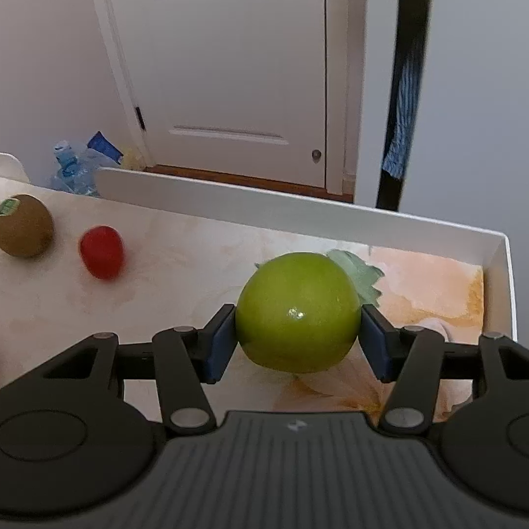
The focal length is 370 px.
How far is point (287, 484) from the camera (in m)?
0.04
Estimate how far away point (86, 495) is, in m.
0.04
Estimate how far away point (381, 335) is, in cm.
10.2
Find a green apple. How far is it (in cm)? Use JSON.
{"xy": [297, 311], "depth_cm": 11.1}
